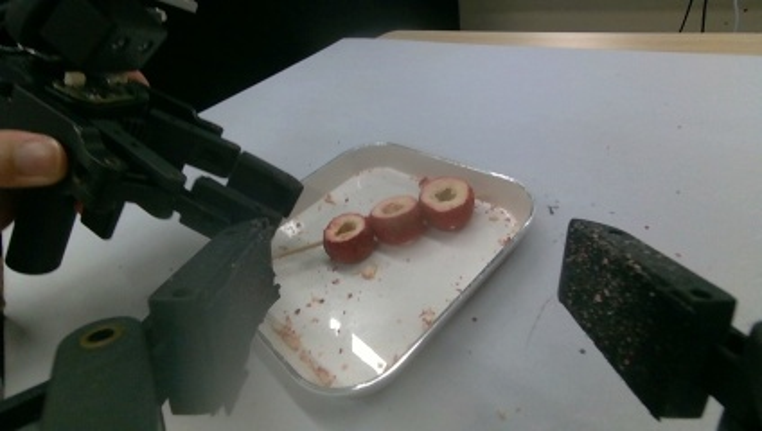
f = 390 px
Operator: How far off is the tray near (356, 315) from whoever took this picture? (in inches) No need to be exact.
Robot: It's about 7 inches away.
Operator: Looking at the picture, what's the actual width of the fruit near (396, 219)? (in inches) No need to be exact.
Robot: It's about 1 inch across.
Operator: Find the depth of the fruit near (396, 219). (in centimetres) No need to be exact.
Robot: Roughly 21 centimetres from the viewpoint.
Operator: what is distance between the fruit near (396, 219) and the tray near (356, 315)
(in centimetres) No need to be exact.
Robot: Around 5 centimetres.
